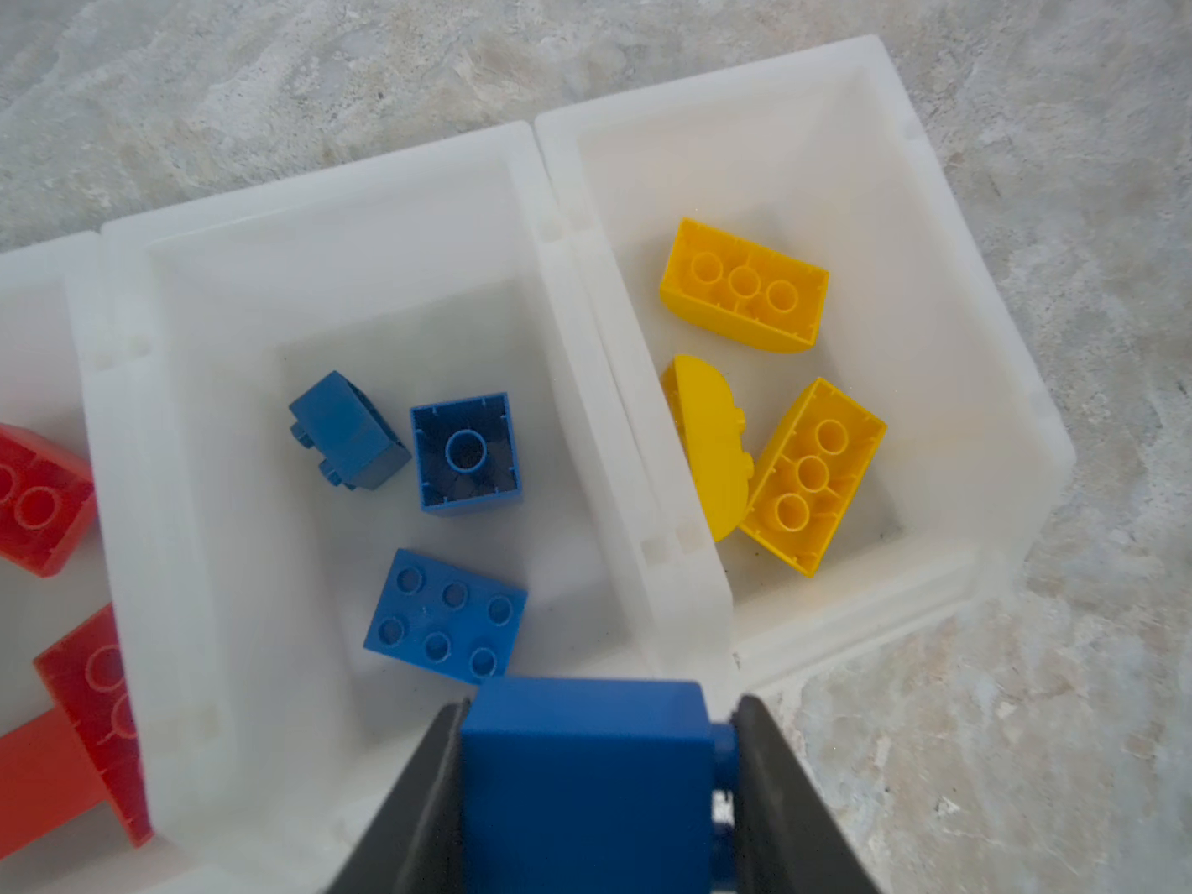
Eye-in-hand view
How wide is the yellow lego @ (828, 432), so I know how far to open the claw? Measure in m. 0.036 m
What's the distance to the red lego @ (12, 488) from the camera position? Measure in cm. 19.1 cm
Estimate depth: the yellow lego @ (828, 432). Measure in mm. 219 mm
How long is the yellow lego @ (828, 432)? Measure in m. 0.064 m
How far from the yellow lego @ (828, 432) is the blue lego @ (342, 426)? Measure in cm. 17.8 cm
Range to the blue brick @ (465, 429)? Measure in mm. 192 mm
